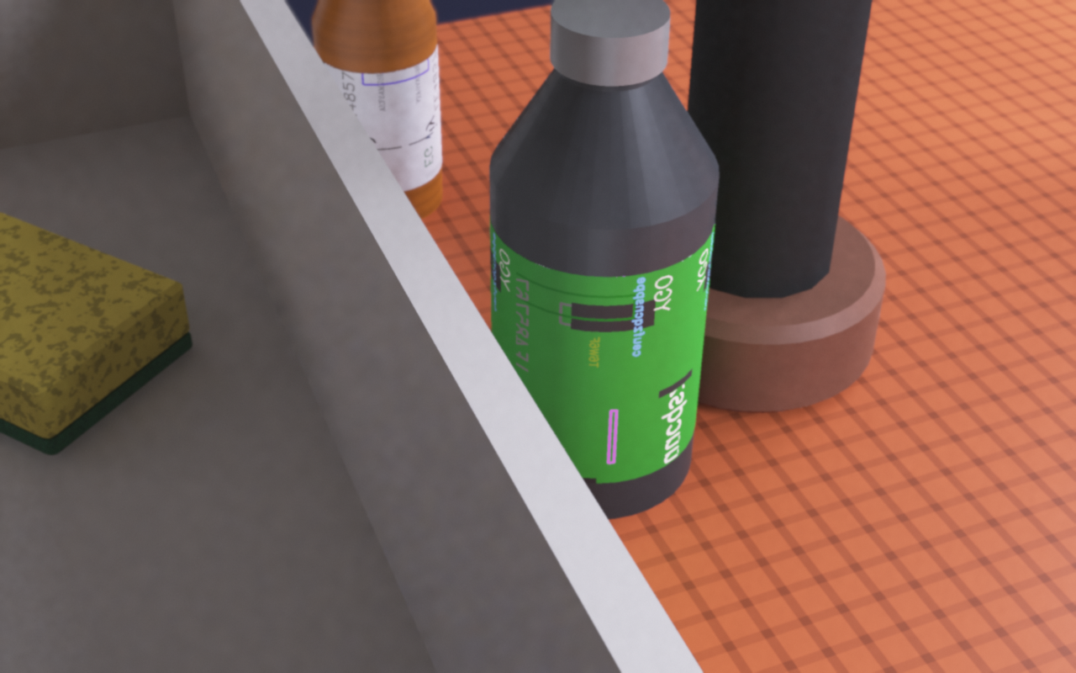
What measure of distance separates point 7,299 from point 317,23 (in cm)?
14.3

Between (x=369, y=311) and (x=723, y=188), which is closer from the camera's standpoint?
(x=369, y=311)

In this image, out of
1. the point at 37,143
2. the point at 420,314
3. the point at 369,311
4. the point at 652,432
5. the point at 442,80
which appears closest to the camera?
the point at 420,314

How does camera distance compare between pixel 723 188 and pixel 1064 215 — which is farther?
pixel 1064 215

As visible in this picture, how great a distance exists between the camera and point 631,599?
0.807 ft

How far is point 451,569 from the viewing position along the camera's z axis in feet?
1.099

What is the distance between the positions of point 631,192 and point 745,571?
0.390ft

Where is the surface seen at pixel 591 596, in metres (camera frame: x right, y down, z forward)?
(0.009, 0.044, 0.246)

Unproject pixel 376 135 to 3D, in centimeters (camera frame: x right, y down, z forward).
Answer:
(-5.9, -7.3, 52.7)

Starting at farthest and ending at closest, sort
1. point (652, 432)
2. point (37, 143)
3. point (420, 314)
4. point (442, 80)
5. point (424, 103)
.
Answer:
point (442, 80) → point (37, 143) → point (424, 103) → point (652, 432) → point (420, 314)

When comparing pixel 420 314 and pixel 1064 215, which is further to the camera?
pixel 1064 215

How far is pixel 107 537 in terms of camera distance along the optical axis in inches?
16.46

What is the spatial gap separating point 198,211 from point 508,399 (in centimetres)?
30.0

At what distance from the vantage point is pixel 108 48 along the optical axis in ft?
1.908

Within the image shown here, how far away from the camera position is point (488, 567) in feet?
0.988

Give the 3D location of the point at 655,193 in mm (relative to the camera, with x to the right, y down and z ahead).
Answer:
(30, -36, 368)

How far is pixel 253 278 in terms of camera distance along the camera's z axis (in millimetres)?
519

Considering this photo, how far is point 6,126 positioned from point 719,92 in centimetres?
31.1

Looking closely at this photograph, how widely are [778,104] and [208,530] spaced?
20.4cm

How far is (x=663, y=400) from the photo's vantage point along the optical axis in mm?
408

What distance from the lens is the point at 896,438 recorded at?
1.505ft

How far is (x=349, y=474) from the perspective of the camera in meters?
0.439

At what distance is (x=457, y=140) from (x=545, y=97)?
23.3 centimetres
